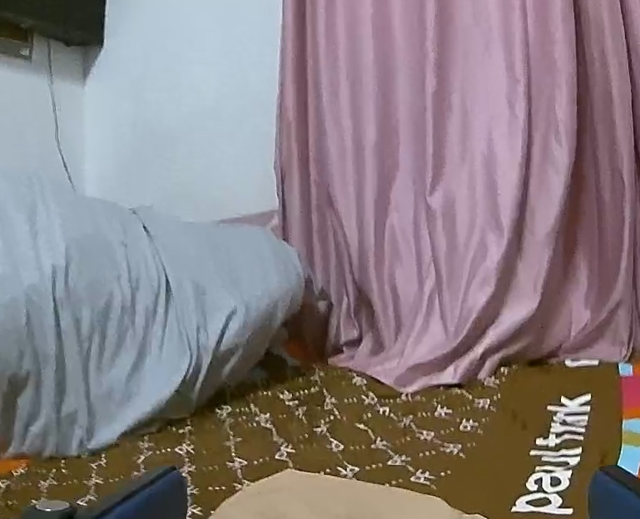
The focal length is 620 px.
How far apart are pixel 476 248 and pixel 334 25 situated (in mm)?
710

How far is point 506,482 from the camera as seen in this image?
68.3 centimetres

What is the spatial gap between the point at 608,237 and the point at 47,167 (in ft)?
5.49

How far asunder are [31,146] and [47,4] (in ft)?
1.58

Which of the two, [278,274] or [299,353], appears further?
[299,353]

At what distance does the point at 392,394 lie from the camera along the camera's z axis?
3.603 feet

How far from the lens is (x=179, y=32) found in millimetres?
1904

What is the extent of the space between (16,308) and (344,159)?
2.864ft

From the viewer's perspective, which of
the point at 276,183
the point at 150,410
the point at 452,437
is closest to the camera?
the point at 452,437

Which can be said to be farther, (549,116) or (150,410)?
(549,116)

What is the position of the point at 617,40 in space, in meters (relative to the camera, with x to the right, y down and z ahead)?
(0.656, -0.516, 1.237)

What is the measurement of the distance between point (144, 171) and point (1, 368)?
1.18m

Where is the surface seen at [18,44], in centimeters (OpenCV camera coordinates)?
(-100.8, -72.6, 180.8)

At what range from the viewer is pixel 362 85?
58.83 inches

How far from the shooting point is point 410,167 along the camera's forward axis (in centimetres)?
142.0

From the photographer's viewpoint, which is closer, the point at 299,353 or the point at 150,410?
the point at 150,410

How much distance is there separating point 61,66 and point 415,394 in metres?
1.68

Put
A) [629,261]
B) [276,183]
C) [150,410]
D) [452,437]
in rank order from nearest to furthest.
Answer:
[452,437] < [150,410] < [629,261] < [276,183]

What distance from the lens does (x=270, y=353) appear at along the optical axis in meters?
1.54

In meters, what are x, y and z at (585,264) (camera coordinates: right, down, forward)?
(0.591, 0.003, 1.305)

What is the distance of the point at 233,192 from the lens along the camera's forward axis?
5.918ft

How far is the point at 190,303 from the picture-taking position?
3.749 feet

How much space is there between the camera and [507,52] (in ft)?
4.22
